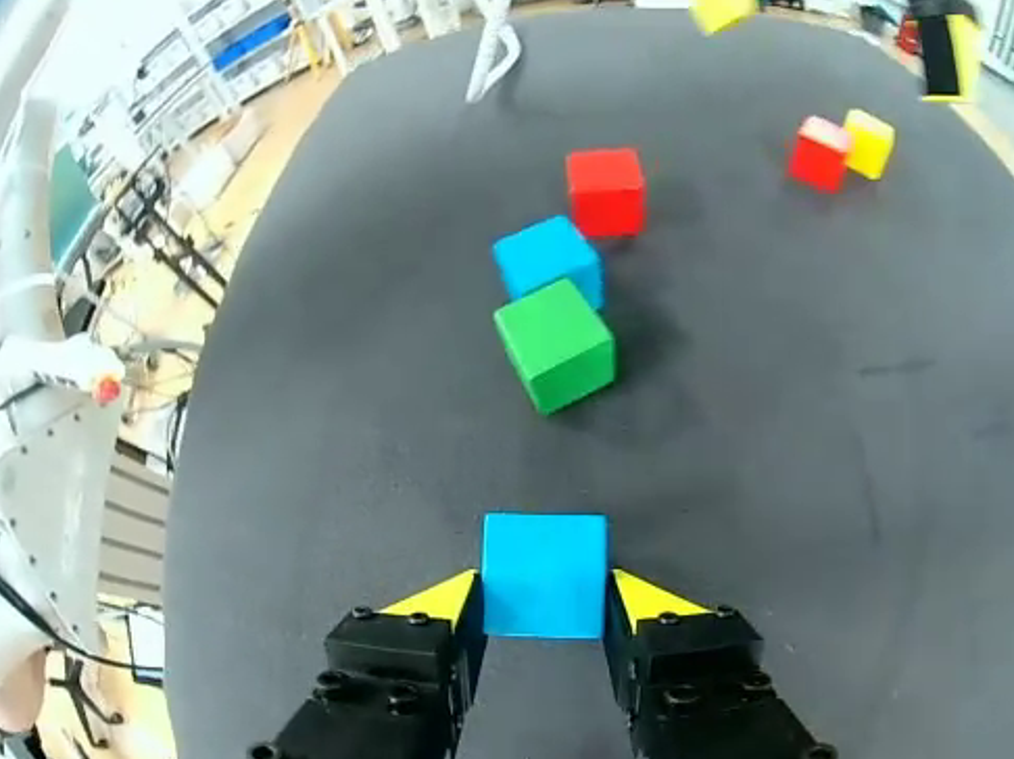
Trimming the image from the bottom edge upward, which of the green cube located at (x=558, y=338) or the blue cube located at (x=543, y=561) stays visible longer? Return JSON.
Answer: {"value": "the green cube"}
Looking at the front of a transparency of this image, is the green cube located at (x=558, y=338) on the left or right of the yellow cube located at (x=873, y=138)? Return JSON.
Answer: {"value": "left"}
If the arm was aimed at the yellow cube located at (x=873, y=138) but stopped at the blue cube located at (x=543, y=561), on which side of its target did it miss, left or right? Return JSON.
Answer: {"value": "left"}
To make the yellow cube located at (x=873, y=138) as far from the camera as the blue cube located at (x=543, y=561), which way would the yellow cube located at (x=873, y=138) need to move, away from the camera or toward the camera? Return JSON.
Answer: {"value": "toward the camera"}
